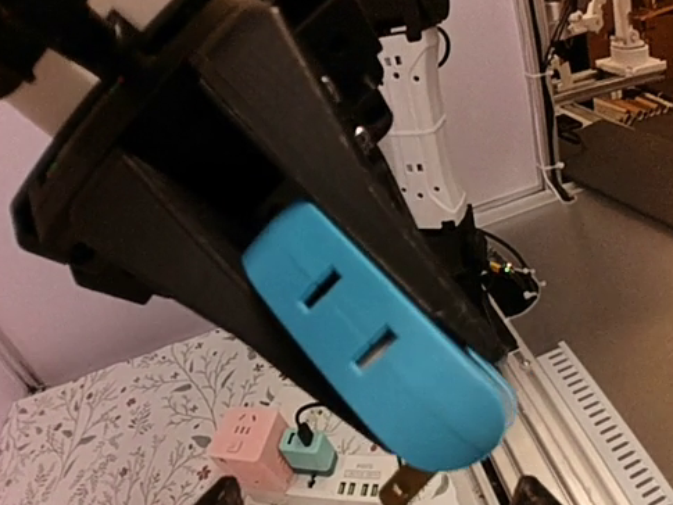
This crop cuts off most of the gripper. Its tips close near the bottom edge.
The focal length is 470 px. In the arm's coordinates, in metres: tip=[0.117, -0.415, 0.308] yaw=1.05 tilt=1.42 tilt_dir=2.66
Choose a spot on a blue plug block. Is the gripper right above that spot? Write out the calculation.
Blue plug block: at (317, 459)
Spot straight below the gripper: (377, 503)
Offset right in the picture ~ -0.117 m
Offset up in the picture ~ 0.176 m
Picture right, in the arm's axes = (cos(yaw), sin(yaw)) = (cos(1.05), sin(1.05)) = (0.498, 0.867)
Picture up, in the arm's axes = (-sin(yaw), cos(yaw)) = (-0.867, 0.498)
Move = offset right * picture right + offset up * picture up = -0.117 * (0.498, 0.867) + 0.176 * (-0.867, 0.498) = (-0.211, -0.014) m
New position = tip + move = (0.117, -0.415) + (-0.211, -0.014) = (-0.094, -0.429) m
Length of the move = sqrt((-0.211)**2 + (-0.014)**2) = 0.211 m
Lined up (within 0.02 m)? 0.211 >= 0.02, so no
